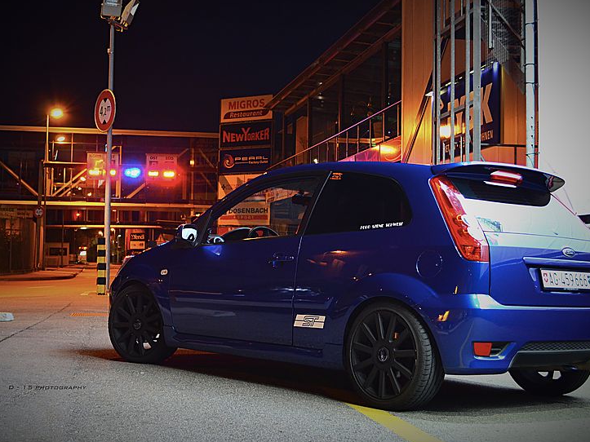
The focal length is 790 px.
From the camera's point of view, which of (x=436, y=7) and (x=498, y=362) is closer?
(x=498, y=362)

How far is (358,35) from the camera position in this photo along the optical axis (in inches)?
917

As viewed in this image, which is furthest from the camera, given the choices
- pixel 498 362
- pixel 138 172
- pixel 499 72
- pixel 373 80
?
pixel 138 172

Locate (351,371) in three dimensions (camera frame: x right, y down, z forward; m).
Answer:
(0.37, 0.98, 5.16)

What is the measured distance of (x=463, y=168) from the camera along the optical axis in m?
5.11

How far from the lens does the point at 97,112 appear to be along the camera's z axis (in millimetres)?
19786

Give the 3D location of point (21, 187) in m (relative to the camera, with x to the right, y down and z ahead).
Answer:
(-22.14, -2.75, 63.74)

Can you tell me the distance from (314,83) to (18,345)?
24229 mm

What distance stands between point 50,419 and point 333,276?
6.58 ft

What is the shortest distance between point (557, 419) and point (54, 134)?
61.3 metres

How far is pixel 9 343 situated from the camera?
8312 mm

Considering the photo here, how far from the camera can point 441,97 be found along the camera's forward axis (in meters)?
15.7

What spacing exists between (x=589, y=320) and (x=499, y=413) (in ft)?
2.73

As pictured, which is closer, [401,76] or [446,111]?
[446,111]

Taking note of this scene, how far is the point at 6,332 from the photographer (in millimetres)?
9512

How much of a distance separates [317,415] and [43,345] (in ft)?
14.7

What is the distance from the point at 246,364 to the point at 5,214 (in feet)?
107

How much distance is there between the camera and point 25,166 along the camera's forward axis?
63.7m

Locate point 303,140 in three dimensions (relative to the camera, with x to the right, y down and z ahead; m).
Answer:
(0.39, -3.48, 34.41)

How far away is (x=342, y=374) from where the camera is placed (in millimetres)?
6692

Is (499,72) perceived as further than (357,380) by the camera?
Yes

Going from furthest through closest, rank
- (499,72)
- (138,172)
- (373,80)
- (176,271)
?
(138,172)
(373,80)
(499,72)
(176,271)

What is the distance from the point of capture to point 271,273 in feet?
18.9
